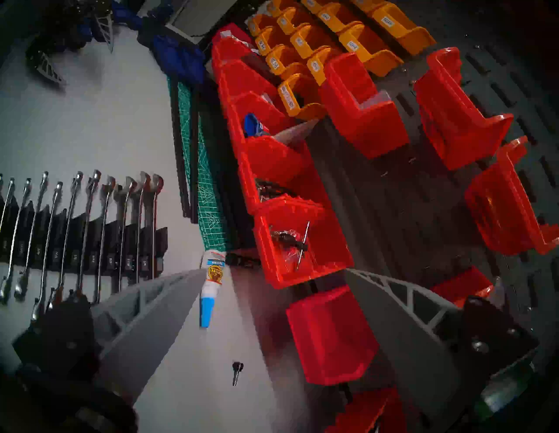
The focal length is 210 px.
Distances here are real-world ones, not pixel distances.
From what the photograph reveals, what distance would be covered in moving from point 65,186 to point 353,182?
0.441 m

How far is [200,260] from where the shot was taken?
0.317 m

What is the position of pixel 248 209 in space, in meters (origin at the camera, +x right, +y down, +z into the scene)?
(-0.040, -0.008, 0.311)

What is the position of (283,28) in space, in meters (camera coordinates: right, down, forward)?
(0.018, -0.435, 0.437)

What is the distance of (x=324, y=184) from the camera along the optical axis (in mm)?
441

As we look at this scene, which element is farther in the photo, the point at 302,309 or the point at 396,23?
the point at 396,23

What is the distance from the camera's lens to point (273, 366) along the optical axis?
0.326 meters

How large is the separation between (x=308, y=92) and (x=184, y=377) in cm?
53.5

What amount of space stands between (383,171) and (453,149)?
143 mm

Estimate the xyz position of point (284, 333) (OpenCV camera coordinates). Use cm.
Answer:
(1.7, 22.1, 38.0)

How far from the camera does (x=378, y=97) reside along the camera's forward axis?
0.240 m

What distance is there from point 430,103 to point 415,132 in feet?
0.454

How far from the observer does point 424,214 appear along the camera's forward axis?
0.318 m

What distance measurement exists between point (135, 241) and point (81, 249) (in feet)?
0.184

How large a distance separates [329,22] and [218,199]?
16.34 inches

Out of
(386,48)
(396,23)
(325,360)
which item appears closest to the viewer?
(325,360)

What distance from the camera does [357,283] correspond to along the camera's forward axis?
0.311 ft

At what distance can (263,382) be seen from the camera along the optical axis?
0.299m

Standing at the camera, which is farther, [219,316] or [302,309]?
[219,316]

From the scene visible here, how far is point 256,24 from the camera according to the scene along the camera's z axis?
19.82 inches

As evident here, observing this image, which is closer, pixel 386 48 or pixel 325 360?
pixel 325 360

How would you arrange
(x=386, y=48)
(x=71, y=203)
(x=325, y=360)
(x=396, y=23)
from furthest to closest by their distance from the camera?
(x=386, y=48) → (x=396, y=23) → (x=325, y=360) → (x=71, y=203)

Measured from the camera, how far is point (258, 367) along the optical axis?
30.6 cm
